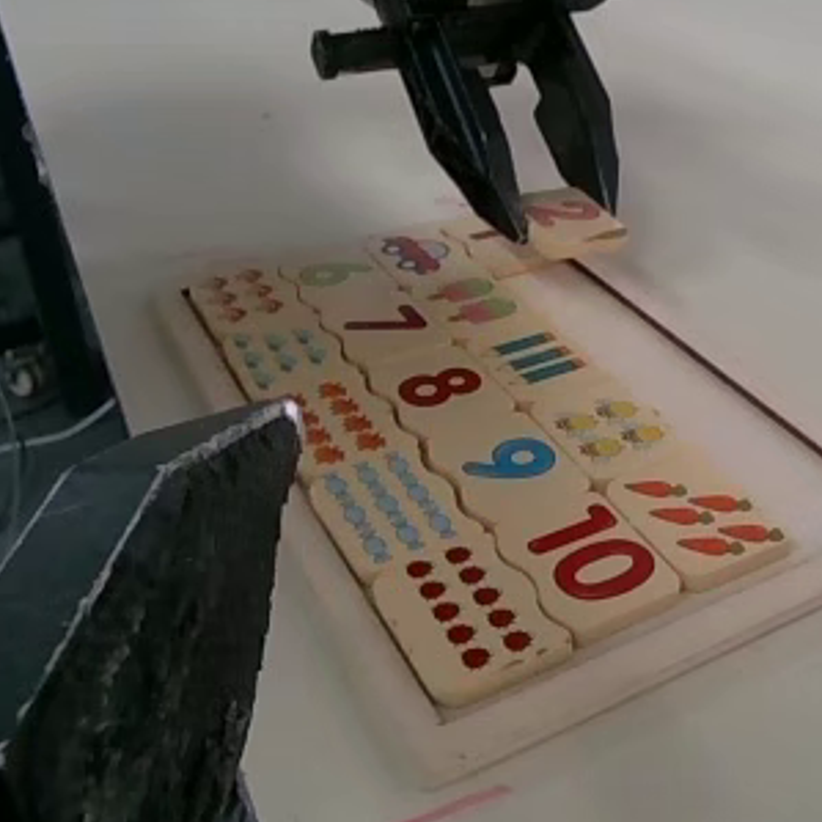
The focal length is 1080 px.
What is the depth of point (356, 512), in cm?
23.1
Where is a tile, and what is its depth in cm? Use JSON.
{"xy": [460, 608], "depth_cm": 20.8}
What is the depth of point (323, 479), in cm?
24.1
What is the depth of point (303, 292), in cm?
31.7
